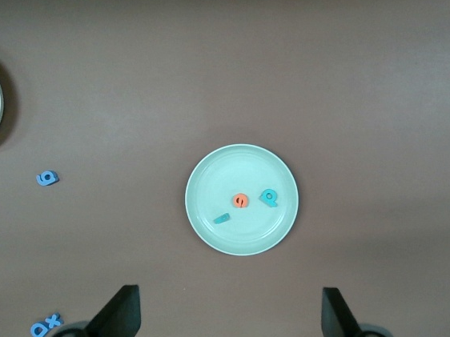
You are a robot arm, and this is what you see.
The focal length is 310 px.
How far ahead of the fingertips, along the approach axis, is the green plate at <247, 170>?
Approx. 0.400 metres

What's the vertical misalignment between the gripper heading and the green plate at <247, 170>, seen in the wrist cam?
Up: 0.034 metres

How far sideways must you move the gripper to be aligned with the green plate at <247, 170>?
Right: 0.003 metres

